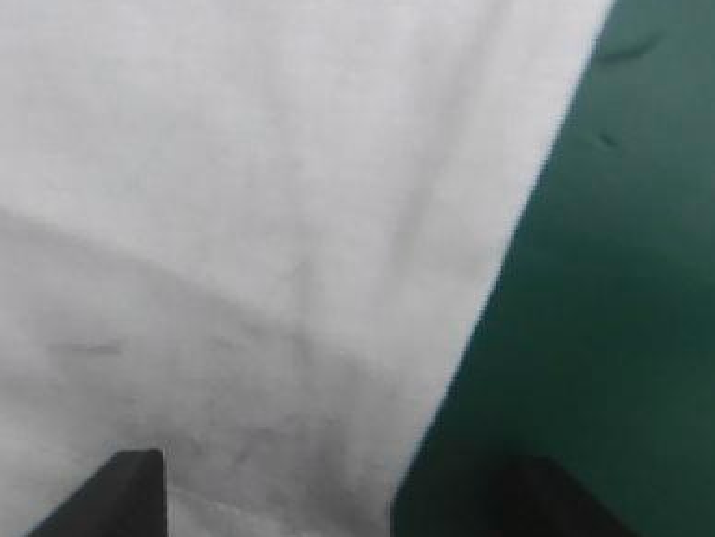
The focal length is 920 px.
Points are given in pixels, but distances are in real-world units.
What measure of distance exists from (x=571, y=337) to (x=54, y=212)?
0.218 feet

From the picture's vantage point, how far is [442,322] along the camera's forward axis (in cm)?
11.7

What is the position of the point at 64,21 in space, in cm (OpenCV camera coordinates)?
(-3.5, -2.9, 10.8)

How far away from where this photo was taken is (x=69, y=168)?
0.113 metres

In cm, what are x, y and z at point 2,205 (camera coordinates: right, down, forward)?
(-4.4, -0.8, 11.3)

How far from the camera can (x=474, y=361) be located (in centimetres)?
11.9

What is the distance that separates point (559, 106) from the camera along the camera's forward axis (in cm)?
10.8

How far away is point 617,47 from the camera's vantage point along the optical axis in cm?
10.5

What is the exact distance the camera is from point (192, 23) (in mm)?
107

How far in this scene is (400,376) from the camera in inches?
4.68

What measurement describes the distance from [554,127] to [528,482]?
1.65 inches

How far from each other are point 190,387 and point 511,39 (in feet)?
0.196

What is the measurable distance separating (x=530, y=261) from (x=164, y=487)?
2.14 inches

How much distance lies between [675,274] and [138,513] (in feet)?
0.228

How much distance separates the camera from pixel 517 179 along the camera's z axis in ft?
0.365

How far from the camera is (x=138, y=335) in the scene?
0.119m

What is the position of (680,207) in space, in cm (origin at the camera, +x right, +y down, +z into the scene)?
(3.8, -0.7, 11.0)

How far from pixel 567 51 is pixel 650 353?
3.9 centimetres
